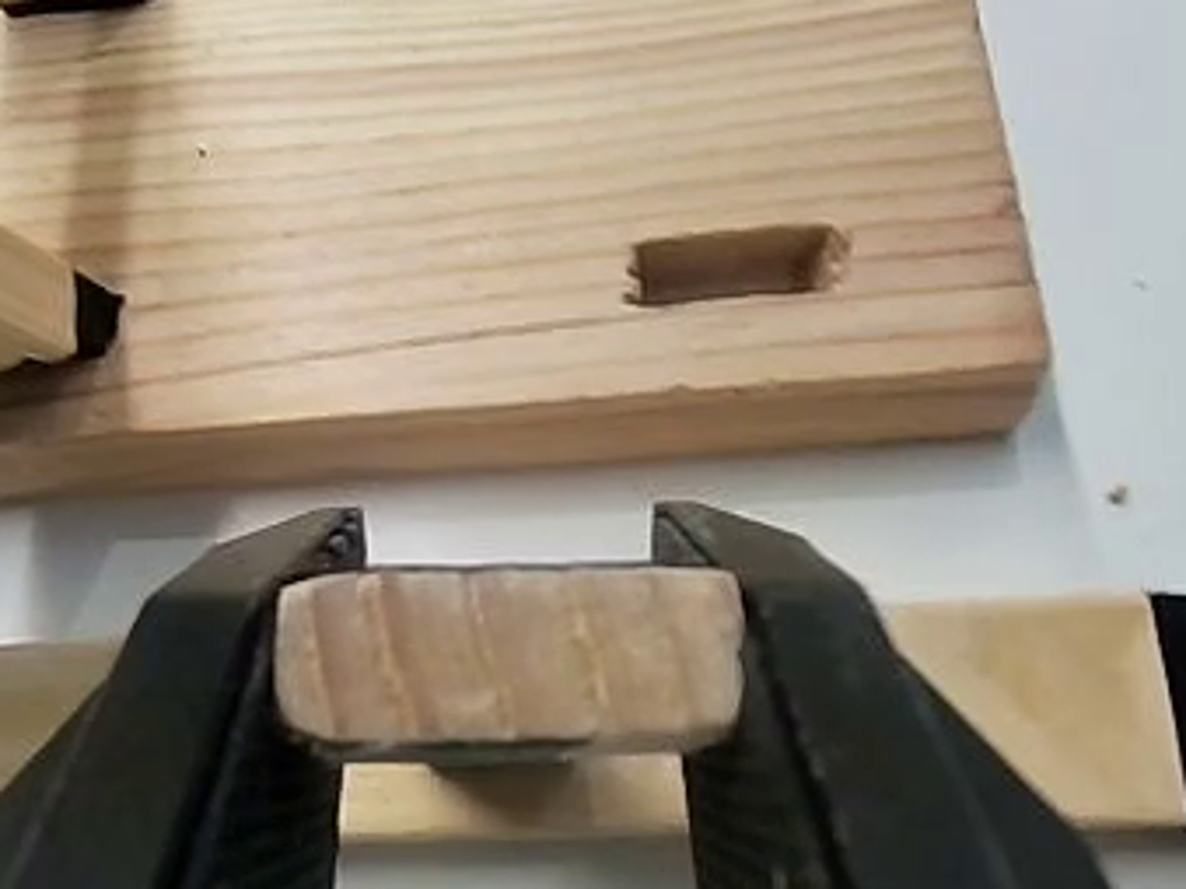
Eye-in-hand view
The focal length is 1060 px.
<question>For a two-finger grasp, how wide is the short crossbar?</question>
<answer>A grasp on the short crossbar requires a jaw opening of about 1.3cm.</answer>
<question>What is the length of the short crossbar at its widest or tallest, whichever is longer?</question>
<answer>Along its longest axis, the short crossbar measures 3.2cm.</answer>
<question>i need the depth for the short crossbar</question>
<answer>The estimated depth of the short crossbar from the camera is 7.1cm.</answer>
